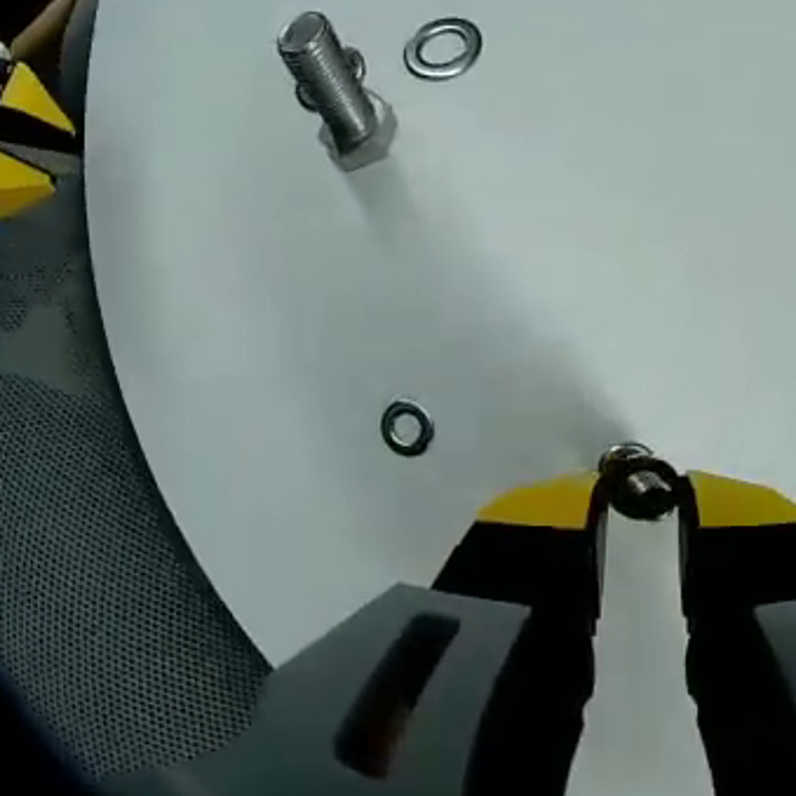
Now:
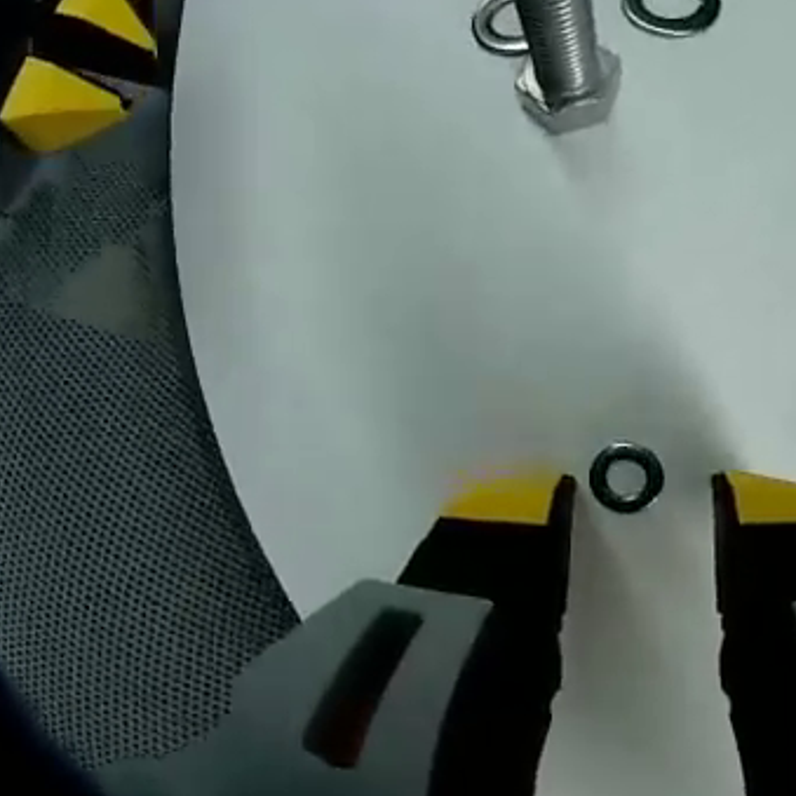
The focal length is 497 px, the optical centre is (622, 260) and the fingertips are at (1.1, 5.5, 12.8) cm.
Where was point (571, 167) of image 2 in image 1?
[363, 197]
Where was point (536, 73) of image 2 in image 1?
[329, 126]
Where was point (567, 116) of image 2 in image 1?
[356, 156]
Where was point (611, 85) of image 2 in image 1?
[387, 127]
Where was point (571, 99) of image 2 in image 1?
[358, 142]
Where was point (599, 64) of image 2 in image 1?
[374, 112]
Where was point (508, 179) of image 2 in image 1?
[320, 210]
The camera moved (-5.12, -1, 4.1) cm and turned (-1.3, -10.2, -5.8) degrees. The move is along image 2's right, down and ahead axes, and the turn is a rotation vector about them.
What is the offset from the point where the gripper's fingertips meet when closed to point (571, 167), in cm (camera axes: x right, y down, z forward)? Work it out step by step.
Match in image 1: (363, 197)
Lens distortion: too large to triangulate
Depth ≈ 15.0 cm
Right of the camera = (x − centre x) × depth ÷ focal length = (571 − 622) × 15.0 ÷ 497 = -1.5 cm
Down from the camera = (y − centre y) × depth ÷ focal length = (167 − 260) × 15.0 ÷ 497 = -2.8 cm
Offset = (right, down, depth) − fingertips = (-1.5, -2.8, 15.0) − (1.1, 5.5, 12.8) = (-2.6, -8.3, 2.2) cm
Would closing now pinch that exact spot? no
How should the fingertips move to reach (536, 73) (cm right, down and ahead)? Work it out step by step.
Match in image 1: (329, 126)
Lens distortion: too large to triangulate
Depth ≈ 13.9 cm
Right of the camera ≈ -2.6 cm
Down from the camera ≈ -5.6 cm
Offset = (right, down, depth) − fingertips = (-2.6, -5.6, 13.9) − (1.1, 5.5, 12.8) = (-3.7, -11.1, 1.1) cm
Would closing now pinch that exact spot? no
